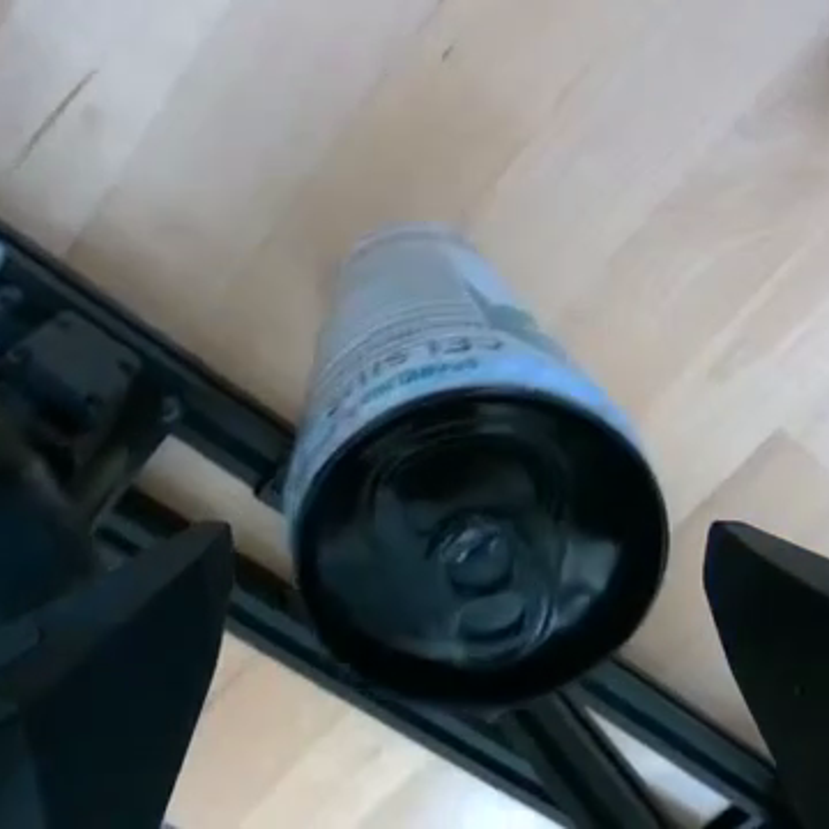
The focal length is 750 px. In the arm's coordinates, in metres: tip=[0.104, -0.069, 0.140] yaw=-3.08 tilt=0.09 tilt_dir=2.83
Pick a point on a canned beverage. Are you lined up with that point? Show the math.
Canned beverage: at (468, 470)
Where the gripper would land: (462, 552)
Error right in the image ≈ 0.000 m
Error up in the image ≈ 0.014 m
Image right, in the arm's axes = (cos(yaw), sin(yaw)) = (cos(-3.08), sin(-3.08)) = (-0.998, -0.062)
Image up, in the arm's axes = (-sin(yaw), cos(yaw)) = (0.062, -0.998)
Move = error right · image right + error up · image up = 0.000 · (-0.998, -0.062) + 0.014 · (0.062, -0.998) = (0.001, -0.014) m
Goal = tip + move = (0.104, -0.069) + (0.001, -0.014) = (0.105, -0.083) m
Distance to move = √(0.001² + (-0.014)²) = 0.014 m
Lined up (within 0.02 m)? 0.014 < 0.02, so yes
